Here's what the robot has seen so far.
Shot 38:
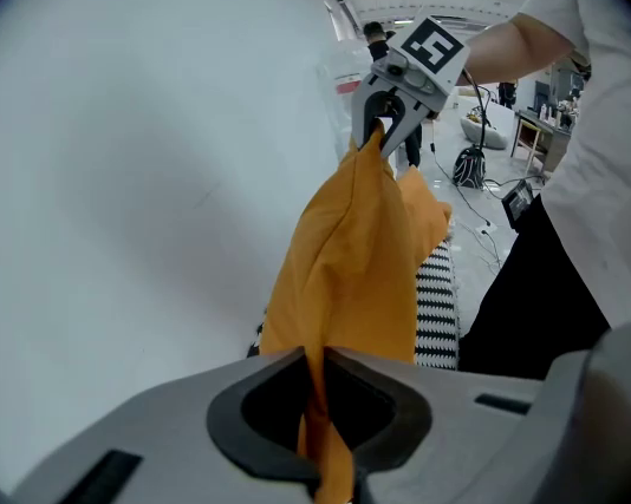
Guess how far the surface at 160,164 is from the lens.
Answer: around 10.3 inches
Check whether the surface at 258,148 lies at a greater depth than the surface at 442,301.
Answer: no
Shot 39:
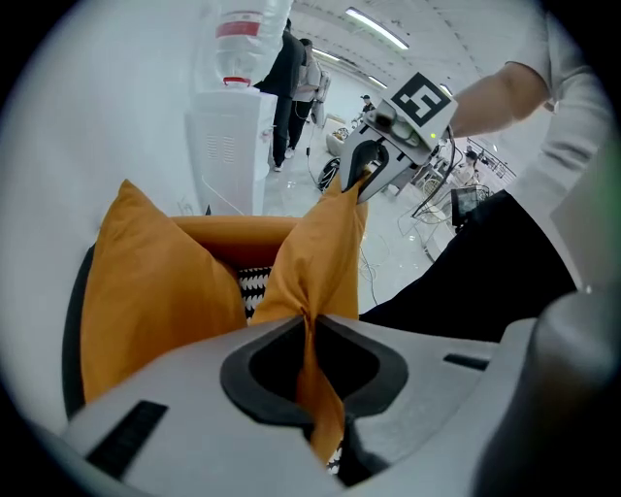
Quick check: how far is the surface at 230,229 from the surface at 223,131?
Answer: around 19.4 inches
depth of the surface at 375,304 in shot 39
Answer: around 41.2 inches
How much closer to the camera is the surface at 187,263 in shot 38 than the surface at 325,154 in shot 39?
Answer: 94.4 inches
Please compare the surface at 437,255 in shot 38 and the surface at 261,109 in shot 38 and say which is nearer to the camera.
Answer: the surface at 261,109 in shot 38
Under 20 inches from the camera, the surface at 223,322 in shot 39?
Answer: yes
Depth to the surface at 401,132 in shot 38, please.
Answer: around 7.8 inches
